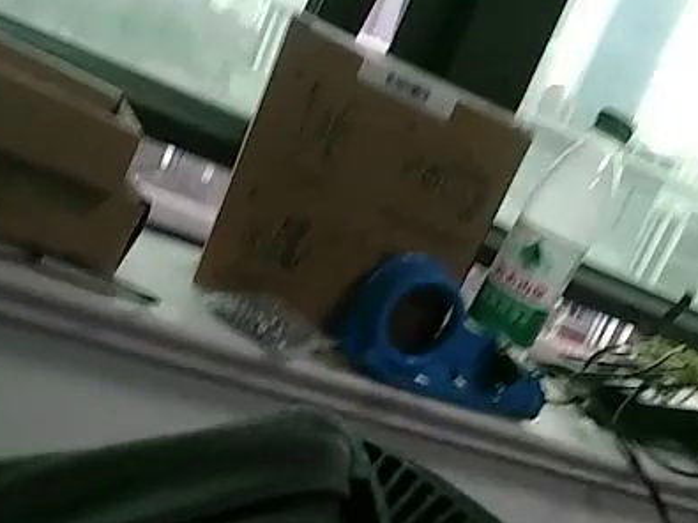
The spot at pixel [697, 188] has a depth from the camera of 94 centimetres.
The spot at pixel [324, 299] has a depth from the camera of 63 centimetres.
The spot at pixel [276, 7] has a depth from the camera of 85 centimetres.
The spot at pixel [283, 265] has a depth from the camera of 61 centimetres.
